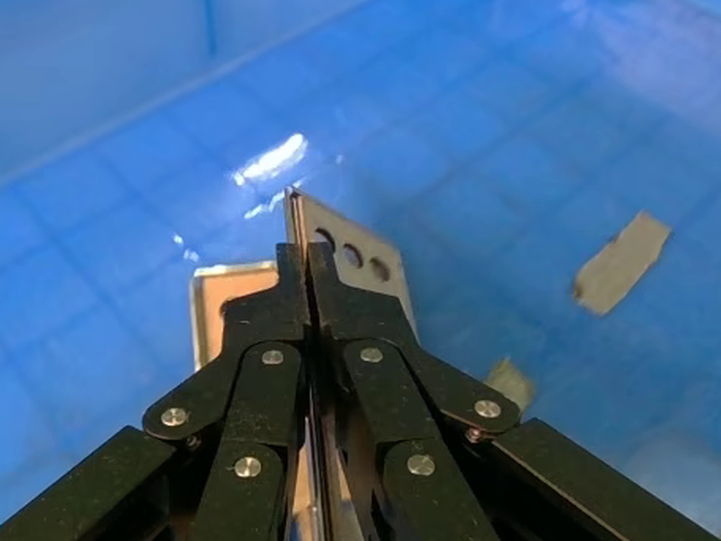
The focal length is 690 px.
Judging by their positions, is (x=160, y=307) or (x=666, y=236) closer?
(x=160, y=307)

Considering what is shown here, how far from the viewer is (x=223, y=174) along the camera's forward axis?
0.792ft

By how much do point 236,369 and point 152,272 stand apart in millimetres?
108

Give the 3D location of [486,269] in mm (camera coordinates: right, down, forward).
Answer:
(38, 0, 225)

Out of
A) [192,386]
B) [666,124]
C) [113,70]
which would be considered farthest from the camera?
[666,124]

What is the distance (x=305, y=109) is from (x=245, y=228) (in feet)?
0.209

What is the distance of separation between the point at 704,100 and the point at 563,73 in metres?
0.052

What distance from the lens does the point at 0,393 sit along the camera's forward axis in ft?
0.600

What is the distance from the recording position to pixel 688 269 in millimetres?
231

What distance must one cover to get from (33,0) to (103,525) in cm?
18.0

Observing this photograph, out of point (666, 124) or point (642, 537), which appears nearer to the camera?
point (642, 537)

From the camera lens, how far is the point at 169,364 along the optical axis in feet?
0.639

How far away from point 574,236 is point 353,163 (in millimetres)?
78

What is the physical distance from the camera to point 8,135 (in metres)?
0.221

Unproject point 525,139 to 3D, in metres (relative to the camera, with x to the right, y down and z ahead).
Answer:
(0.059, -0.048, 0.263)

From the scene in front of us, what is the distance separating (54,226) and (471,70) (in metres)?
0.175

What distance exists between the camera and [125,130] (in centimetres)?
25.1

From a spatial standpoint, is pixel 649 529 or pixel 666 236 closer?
pixel 649 529

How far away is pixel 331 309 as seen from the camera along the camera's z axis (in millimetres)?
140

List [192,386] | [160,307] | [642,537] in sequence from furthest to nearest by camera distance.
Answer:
[160,307], [192,386], [642,537]

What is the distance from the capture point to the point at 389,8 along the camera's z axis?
0.311 metres

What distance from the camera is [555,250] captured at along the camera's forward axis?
0.232 metres

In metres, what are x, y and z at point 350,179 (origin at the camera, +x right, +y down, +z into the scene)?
(-0.004, -0.032, 0.245)
